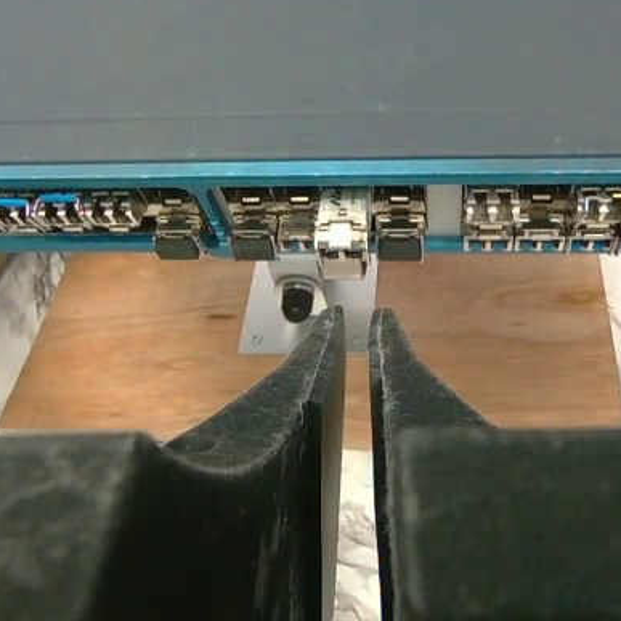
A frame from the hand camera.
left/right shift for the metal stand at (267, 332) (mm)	left: 80
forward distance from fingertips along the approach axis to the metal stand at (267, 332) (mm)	170
